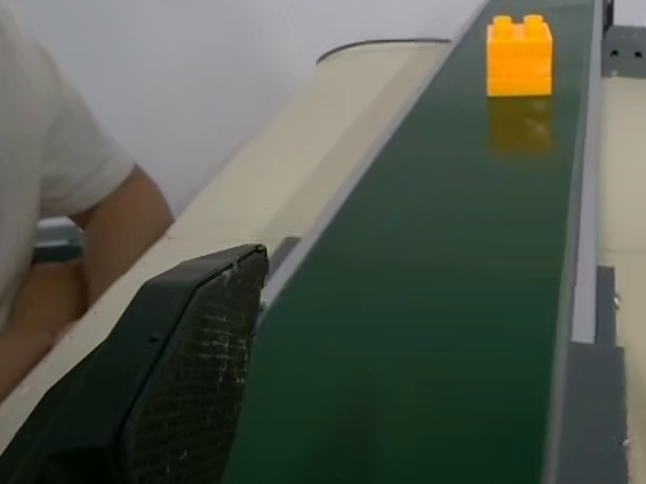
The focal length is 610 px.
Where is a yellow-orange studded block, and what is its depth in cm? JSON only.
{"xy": [518, 47], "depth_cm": 29.9}
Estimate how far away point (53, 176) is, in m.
0.598
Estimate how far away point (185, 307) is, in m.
0.073
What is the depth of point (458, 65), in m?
0.361
